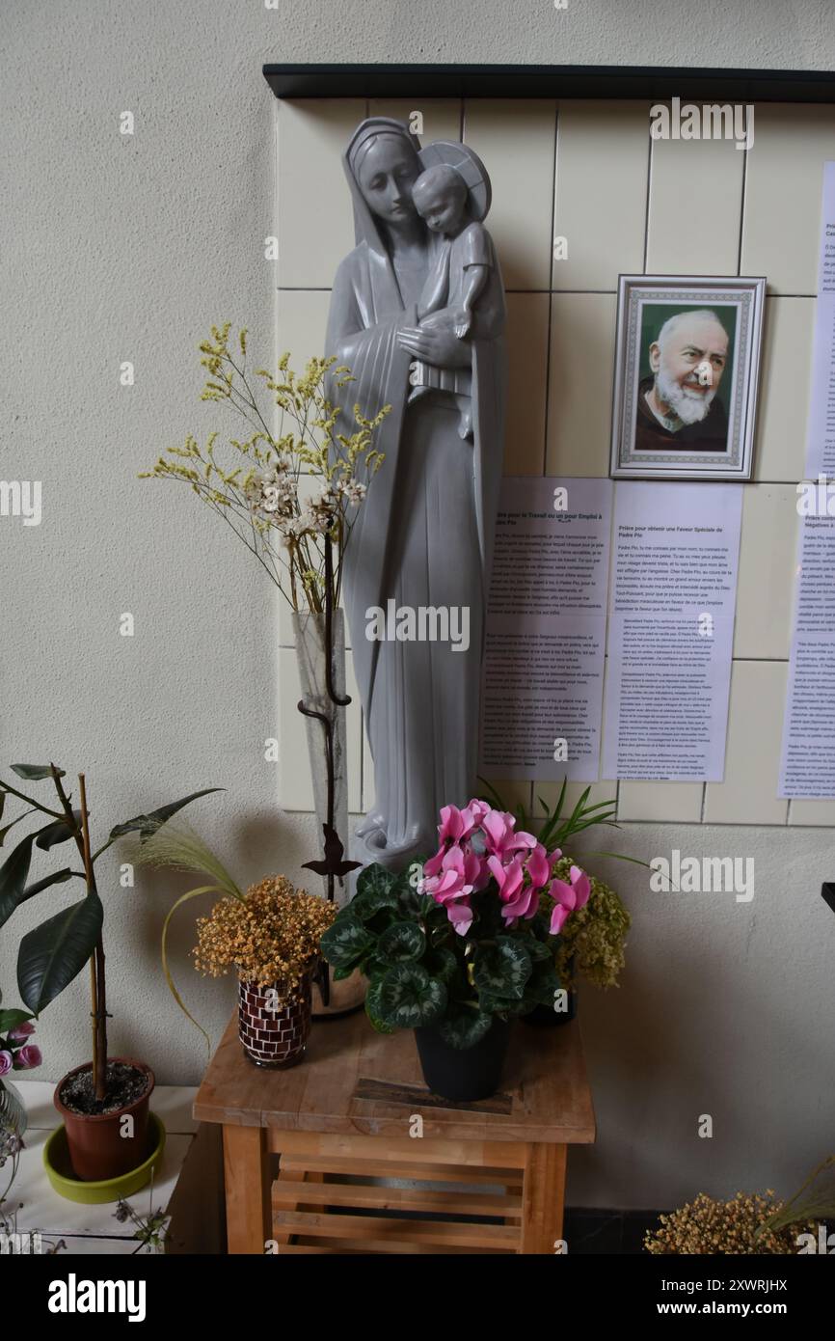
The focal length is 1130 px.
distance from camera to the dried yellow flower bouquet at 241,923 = 1.56 m
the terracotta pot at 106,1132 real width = 0.15 m
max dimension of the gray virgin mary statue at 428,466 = 1.03 m
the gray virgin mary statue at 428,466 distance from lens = 1.58 m
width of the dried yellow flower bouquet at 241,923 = 0.22 m
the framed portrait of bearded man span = 0.31 m
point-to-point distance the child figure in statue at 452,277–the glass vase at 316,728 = 0.65 m
